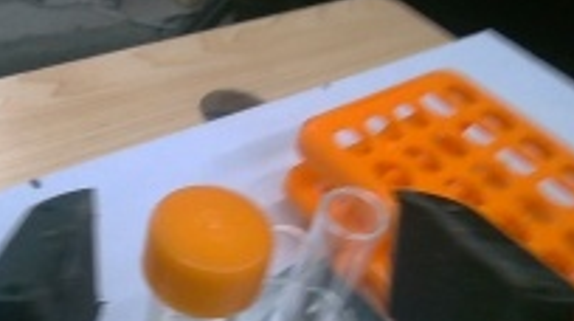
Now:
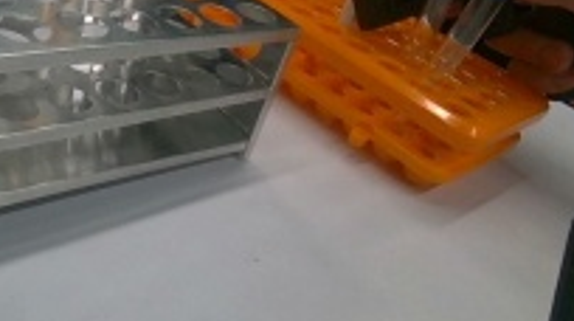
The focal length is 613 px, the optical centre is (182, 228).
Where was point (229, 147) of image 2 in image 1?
out of view
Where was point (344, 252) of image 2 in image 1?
out of view
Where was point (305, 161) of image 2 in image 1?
out of view
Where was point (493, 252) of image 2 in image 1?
out of view
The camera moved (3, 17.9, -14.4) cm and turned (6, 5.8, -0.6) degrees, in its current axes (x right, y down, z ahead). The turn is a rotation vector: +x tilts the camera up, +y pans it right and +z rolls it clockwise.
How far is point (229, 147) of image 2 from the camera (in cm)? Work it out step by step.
Match in image 1: out of view, so can't triangulate
Depth by eye ≈ 30.4 cm
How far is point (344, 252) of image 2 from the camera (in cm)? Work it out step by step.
Match in image 1: out of view, so can't triangulate
Depth by eye ≈ 28.3 cm
